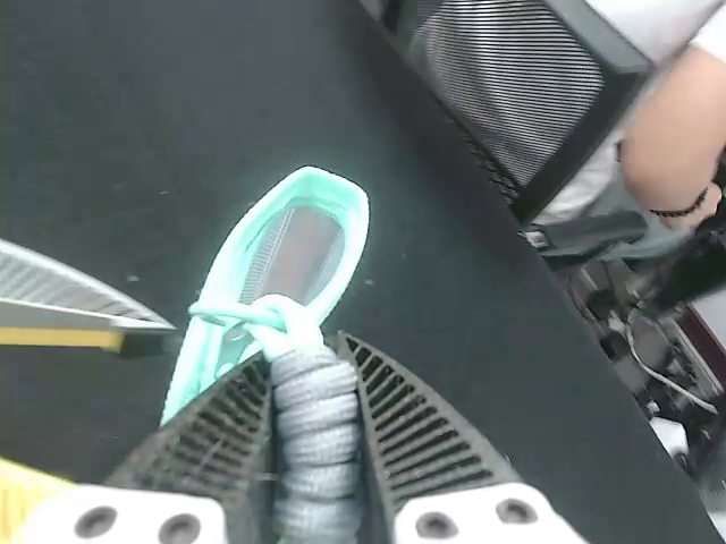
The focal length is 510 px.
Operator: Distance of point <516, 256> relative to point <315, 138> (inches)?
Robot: ~9.1 inches.
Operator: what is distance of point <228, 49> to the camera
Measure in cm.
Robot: ~48.2 centimeters.
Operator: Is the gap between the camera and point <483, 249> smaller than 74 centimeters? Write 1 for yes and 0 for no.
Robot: 1
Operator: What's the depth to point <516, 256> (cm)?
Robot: ~51.9 centimeters.
